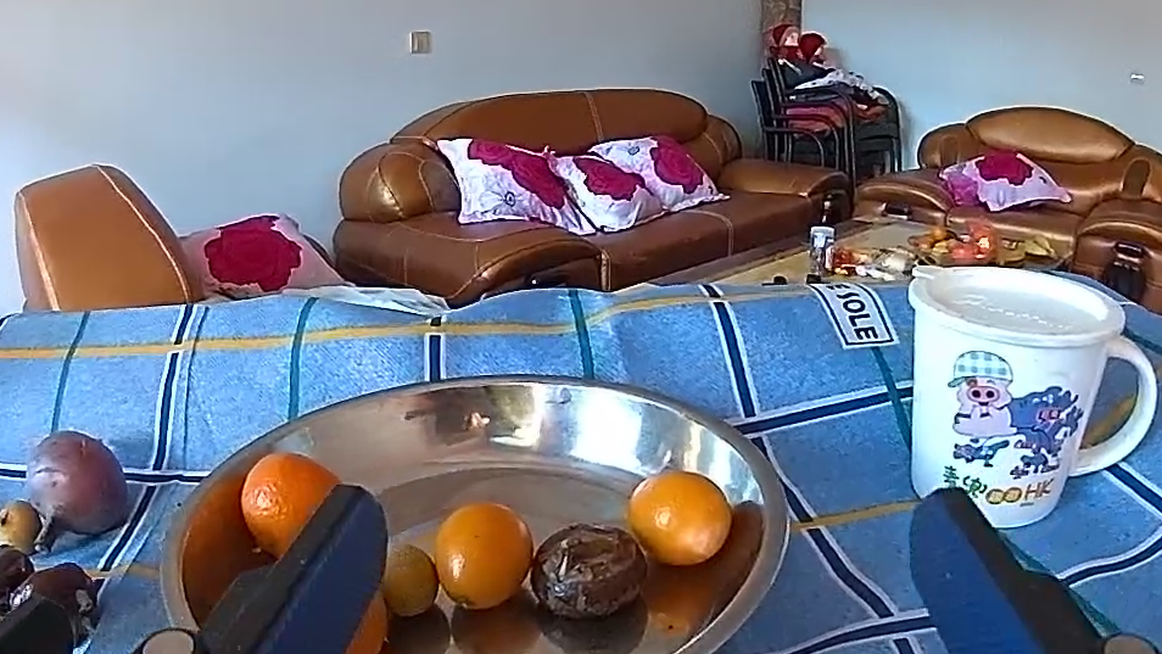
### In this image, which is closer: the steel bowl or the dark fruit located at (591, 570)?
the dark fruit

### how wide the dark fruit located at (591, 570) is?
4.2 centimeters

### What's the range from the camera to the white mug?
26.4 centimeters

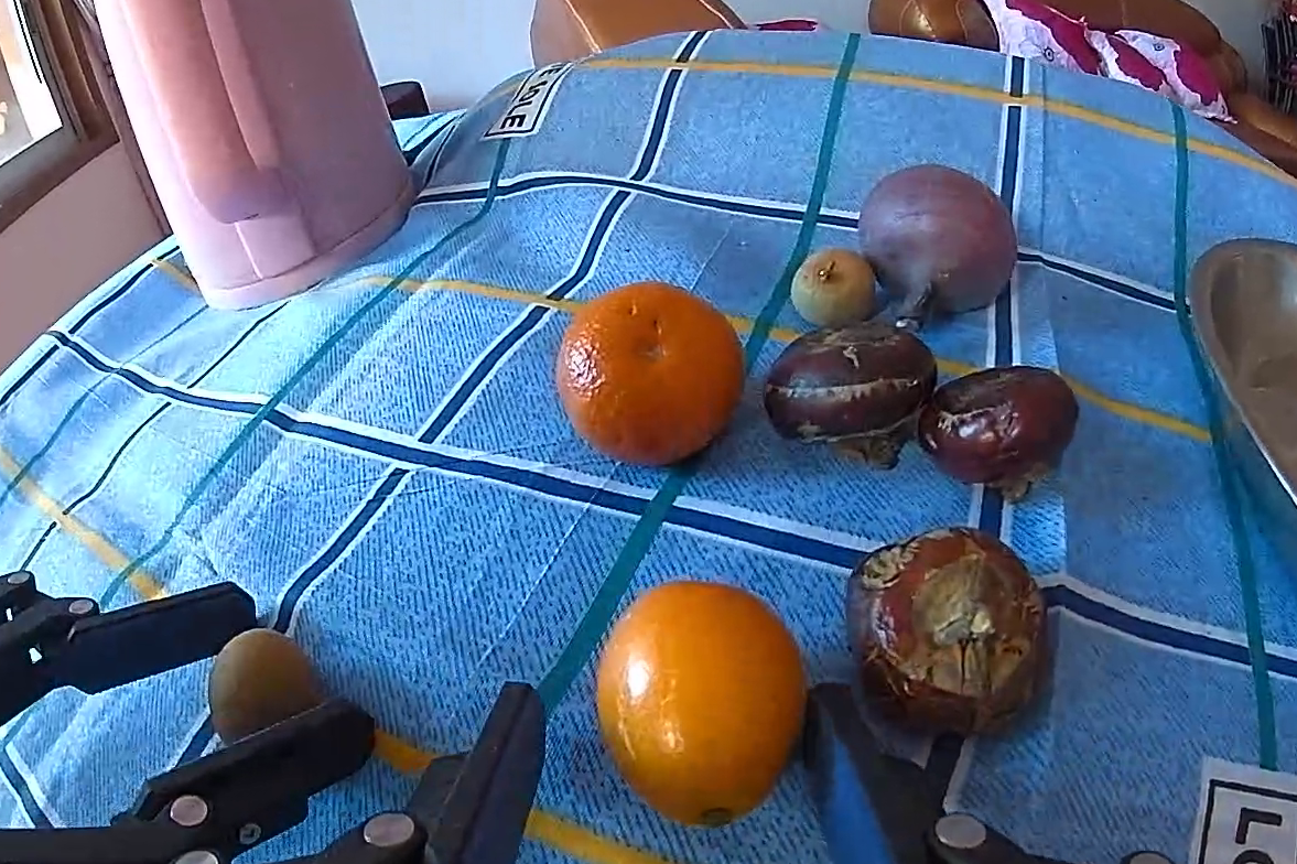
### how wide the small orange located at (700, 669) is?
3.3 centimeters

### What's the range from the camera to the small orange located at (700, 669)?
10.1 centimeters

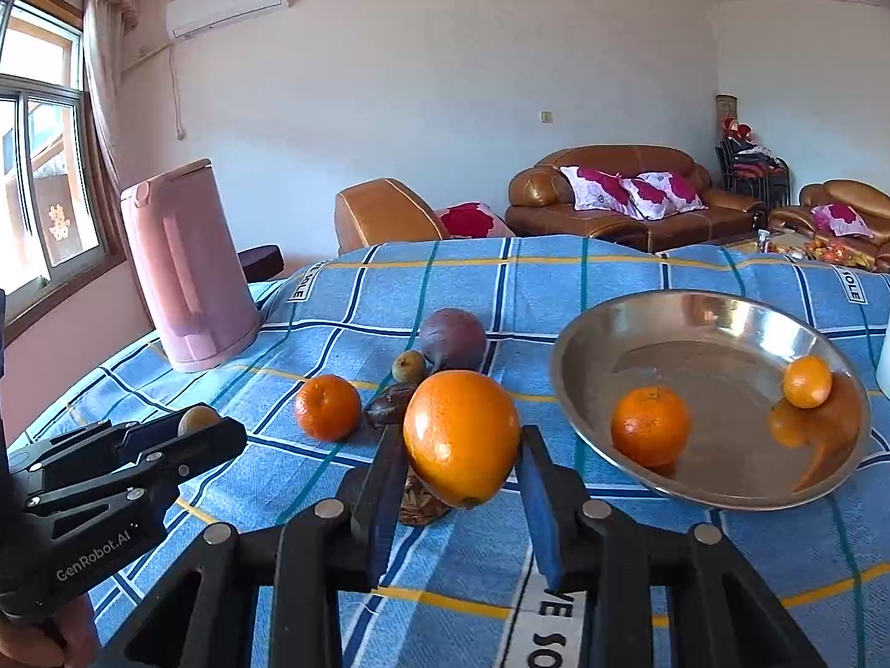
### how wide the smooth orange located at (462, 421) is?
3.5 centimeters

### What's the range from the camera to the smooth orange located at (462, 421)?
10.1 centimeters

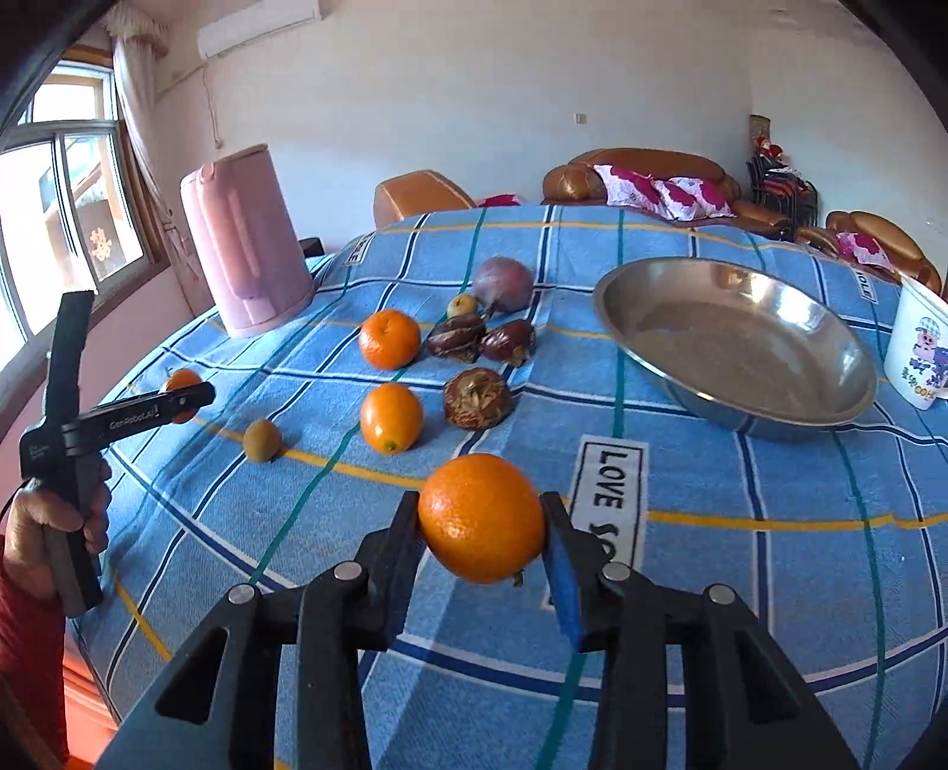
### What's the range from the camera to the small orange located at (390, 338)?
24.9 centimeters

